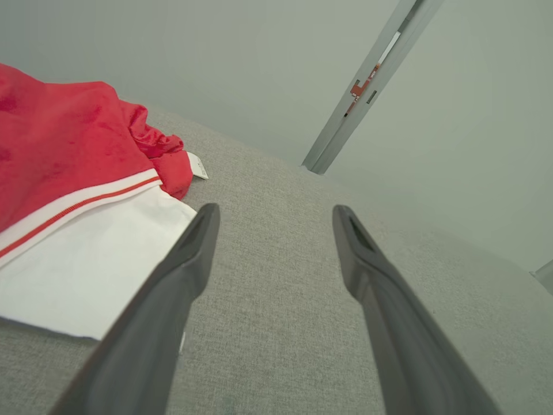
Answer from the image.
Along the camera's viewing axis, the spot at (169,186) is 253 mm out.
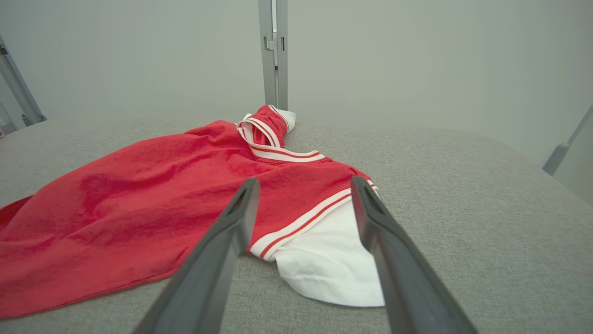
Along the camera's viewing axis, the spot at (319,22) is 636 mm out.
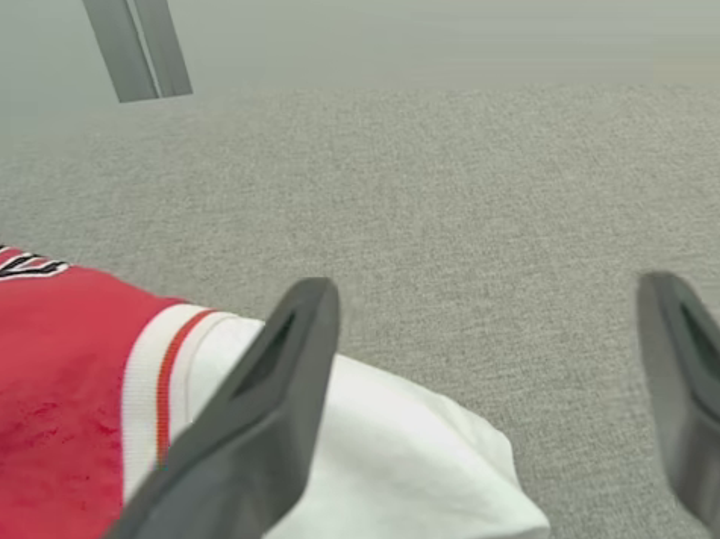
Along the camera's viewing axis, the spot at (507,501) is 186 mm out.
